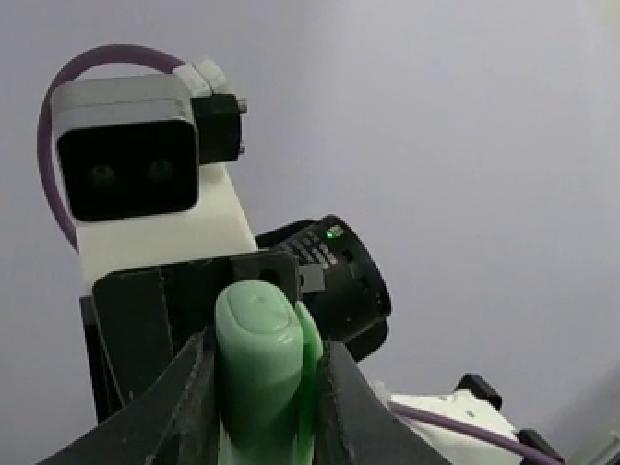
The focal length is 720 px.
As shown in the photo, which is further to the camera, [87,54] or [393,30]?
[393,30]

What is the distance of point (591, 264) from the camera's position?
2.938 feet

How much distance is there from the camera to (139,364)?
0.675 ft

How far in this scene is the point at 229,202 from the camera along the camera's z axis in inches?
9.84

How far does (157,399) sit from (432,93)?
775 millimetres

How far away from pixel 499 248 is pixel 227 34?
15.80 inches

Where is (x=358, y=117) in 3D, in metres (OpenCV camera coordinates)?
(0.055, -0.130, 0.826)

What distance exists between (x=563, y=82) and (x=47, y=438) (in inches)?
28.65

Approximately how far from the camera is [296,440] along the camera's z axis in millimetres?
90

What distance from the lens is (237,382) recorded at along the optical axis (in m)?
0.113

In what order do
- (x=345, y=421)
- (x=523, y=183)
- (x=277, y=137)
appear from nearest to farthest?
(x=345, y=421) → (x=277, y=137) → (x=523, y=183)

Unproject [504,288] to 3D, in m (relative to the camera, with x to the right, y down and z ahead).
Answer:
(0.237, 0.069, 0.878)

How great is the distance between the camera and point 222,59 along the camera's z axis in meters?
0.793

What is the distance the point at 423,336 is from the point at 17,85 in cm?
53.5

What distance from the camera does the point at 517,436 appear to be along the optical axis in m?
0.507

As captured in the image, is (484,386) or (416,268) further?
(416,268)

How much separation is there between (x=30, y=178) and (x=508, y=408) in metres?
0.627

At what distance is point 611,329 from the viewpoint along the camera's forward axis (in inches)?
35.81

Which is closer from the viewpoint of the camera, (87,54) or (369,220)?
(87,54)

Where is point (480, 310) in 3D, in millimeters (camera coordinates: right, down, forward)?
(207, 96, 876)

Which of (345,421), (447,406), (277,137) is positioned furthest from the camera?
(277,137)

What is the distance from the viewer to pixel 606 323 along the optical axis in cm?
90.7

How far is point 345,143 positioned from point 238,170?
0.411 ft
